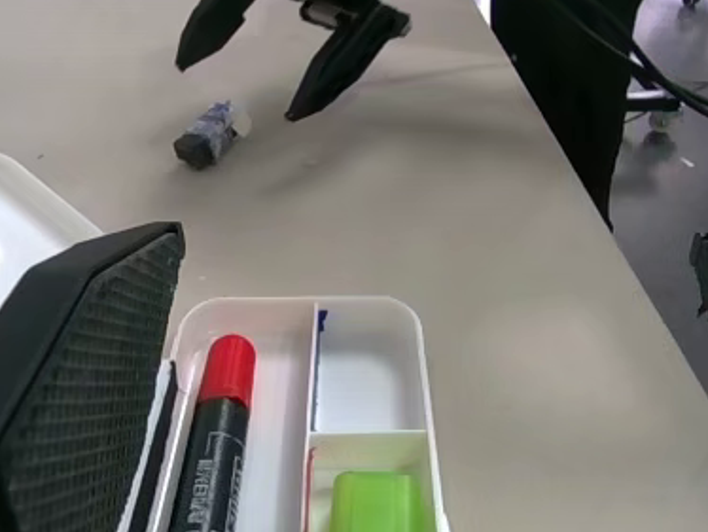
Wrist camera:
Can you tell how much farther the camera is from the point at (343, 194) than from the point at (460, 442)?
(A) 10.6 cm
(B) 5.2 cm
(A) 10.6 cm
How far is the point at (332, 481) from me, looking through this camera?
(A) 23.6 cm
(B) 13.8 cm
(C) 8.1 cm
(A) 23.6 cm
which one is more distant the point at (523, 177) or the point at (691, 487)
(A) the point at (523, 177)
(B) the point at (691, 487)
(A) the point at (523, 177)
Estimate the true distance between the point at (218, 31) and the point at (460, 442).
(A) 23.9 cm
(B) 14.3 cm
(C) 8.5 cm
(A) 23.9 cm
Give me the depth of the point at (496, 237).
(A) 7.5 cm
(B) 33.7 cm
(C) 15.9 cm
(B) 33.7 cm
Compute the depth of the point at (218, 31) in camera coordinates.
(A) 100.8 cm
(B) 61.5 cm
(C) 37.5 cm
(C) 37.5 cm
